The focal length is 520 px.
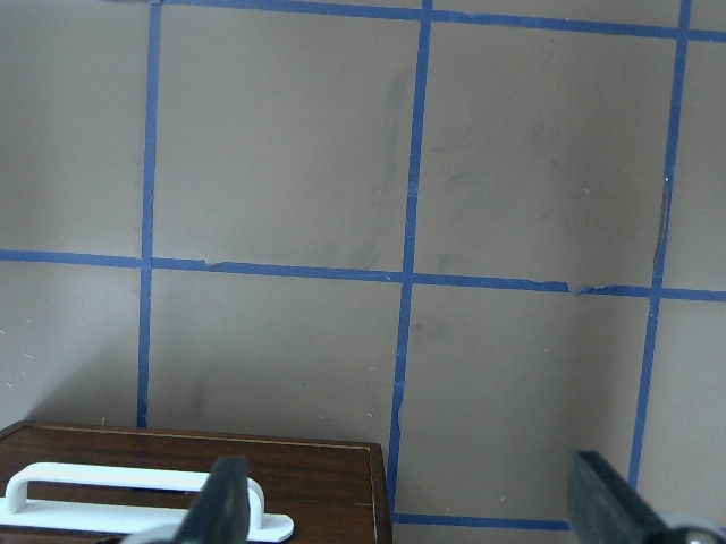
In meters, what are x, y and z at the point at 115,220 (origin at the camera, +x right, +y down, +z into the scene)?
(-0.236, -0.045, 0.485)

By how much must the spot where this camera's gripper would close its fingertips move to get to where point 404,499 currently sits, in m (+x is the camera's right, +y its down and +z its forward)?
(0.023, 0.167, 0.355)

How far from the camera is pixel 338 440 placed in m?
0.508

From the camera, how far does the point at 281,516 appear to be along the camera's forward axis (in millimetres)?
361

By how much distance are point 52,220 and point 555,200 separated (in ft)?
1.533

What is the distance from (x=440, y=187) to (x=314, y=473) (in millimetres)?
276

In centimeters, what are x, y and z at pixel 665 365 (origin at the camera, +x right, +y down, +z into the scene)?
(28.7, 9.4, 50.7)

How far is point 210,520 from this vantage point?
111 millimetres

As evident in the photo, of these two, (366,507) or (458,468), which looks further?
(458,468)

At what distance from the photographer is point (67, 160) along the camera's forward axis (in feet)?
1.573

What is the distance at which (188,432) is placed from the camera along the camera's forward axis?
1.643 ft

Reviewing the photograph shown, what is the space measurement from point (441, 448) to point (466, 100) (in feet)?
1.088

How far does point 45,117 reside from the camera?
0.475 metres

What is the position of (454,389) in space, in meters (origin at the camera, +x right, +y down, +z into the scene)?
(0.082, 0.117, 0.506)

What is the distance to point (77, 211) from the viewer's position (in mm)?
484

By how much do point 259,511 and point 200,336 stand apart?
0.197m

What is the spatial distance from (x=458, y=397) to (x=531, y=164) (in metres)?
0.231

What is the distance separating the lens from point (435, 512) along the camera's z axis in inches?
20.34

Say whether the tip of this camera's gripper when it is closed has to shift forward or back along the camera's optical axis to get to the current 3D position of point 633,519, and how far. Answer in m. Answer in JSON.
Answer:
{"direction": "back", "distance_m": 0.050}

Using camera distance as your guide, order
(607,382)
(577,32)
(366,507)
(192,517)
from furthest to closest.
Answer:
(607,382) → (577,32) → (366,507) → (192,517)

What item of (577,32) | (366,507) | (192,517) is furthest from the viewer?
(577,32)

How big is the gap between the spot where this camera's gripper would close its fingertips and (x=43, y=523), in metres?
0.312

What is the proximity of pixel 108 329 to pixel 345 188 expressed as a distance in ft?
0.853

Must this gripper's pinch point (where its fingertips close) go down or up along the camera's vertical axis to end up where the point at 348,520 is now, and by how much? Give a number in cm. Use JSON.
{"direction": "down", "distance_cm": 12.1}

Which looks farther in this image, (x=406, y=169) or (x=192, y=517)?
(x=406, y=169)

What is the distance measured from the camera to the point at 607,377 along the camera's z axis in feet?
1.664
